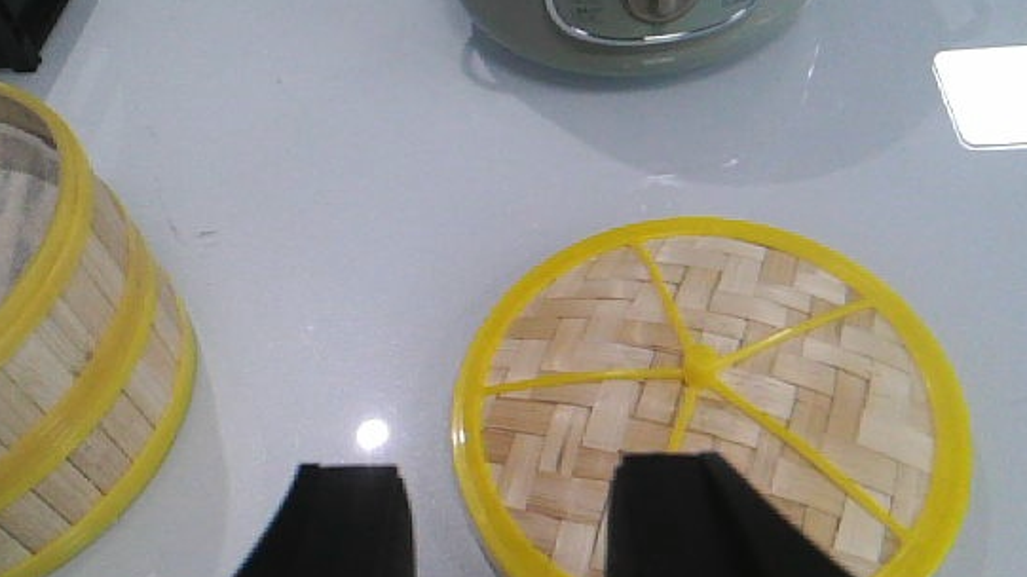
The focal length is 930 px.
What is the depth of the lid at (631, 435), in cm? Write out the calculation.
True size ≈ 21.5 cm
Edge pixels: (457, 464), (955, 382)
Apparent size = √((955 − 457)² + (464 − 382)²) = 505 px
Depth = focal length × true size / apparent size = 930 × 21.5 / 505 = 39.6 cm
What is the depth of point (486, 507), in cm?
38.9
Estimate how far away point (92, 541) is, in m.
0.42
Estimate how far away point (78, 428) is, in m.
0.39
